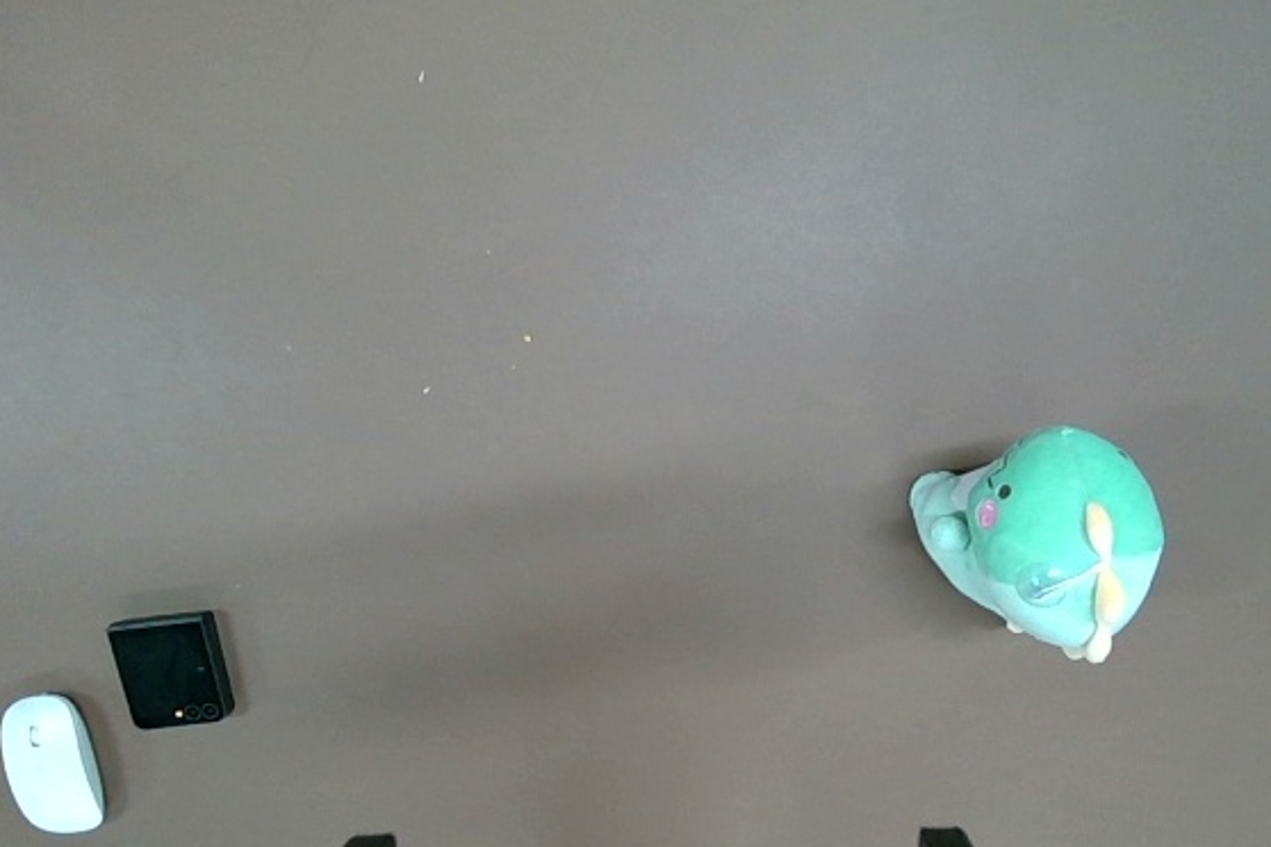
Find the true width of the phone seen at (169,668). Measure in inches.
3.1in
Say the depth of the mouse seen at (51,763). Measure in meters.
0.659m
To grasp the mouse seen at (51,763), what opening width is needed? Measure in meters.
0.066m
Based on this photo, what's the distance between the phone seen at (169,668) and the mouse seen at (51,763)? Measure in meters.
0.122m
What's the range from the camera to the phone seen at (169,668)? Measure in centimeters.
64.9cm
